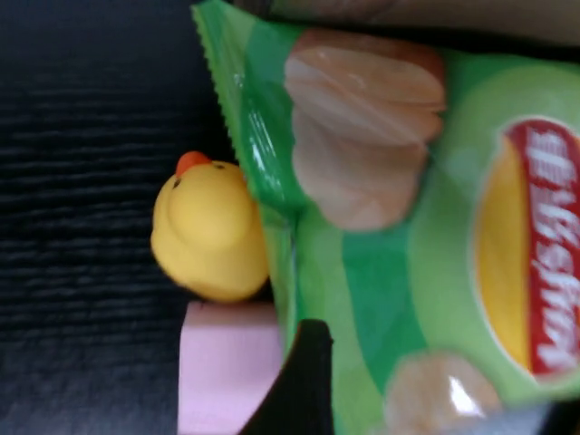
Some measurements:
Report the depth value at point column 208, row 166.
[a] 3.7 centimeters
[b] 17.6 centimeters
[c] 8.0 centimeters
[b] 17.6 centimeters

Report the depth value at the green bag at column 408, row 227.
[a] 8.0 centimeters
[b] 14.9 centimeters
[b] 14.9 centimeters

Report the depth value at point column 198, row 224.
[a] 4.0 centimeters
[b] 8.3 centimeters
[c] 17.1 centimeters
[c] 17.1 centimeters

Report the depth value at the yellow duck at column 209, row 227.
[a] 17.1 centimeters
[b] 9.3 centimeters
[a] 17.1 centimeters

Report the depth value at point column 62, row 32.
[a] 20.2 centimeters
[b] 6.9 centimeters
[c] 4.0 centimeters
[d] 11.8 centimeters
[a] 20.2 centimeters

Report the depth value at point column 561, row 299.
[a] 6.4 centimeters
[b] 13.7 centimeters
[b] 13.7 centimeters

